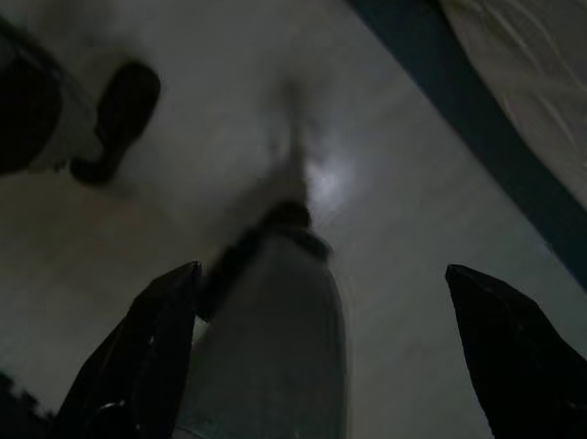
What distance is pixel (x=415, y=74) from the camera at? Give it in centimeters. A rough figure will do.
Approximately 56 cm.
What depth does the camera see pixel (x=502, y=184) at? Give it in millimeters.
It's 617 mm away.
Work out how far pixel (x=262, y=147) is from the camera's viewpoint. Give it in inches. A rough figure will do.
Roughly 24 in from the viewpoint.
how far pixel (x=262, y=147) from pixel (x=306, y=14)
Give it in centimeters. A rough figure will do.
That's roughly 19 cm.
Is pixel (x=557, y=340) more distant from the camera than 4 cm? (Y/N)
Y
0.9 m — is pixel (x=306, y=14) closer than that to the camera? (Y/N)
Y
